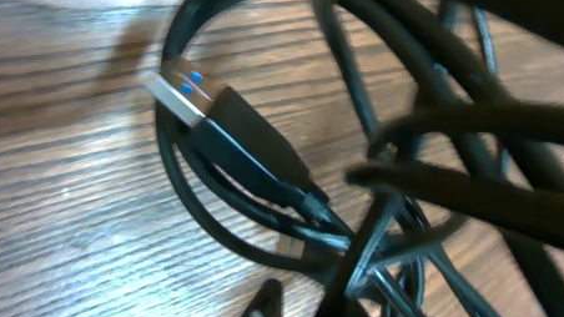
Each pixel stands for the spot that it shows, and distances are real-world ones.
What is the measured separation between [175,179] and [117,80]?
1.43 inches

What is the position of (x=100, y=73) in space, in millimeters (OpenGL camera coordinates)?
(-55, 26, -127)

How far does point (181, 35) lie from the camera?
131mm

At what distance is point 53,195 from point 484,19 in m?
0.205

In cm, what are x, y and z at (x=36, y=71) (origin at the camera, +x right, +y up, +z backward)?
(-6.9, 2.5, -12.0)

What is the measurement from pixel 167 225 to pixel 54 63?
0.063 meters

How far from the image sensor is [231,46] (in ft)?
0.471

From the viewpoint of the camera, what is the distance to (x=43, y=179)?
0.126 meters

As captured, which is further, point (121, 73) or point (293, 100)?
point (293, 100)

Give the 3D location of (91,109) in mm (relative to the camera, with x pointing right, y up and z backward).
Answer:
(-58, 15, -128)

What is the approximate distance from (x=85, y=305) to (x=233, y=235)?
54 mm

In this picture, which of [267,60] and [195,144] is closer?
[195,144]

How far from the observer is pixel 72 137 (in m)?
0.128

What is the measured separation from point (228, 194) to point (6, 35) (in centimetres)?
7.5

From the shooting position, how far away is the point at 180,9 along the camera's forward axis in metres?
0.132

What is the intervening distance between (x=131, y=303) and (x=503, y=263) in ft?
0.764

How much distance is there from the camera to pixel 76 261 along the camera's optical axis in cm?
13.6

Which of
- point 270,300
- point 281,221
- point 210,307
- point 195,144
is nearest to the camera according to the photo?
point 270,300

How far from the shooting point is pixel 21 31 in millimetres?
116

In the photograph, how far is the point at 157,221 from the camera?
0.478 ft

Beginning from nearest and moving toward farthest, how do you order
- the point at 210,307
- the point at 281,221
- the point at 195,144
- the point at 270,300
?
the point at 270,300
the point at 195,144
the point at 281,221
the point at 210,307

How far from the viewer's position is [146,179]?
0.141 metres

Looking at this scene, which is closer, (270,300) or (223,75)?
(270,300)
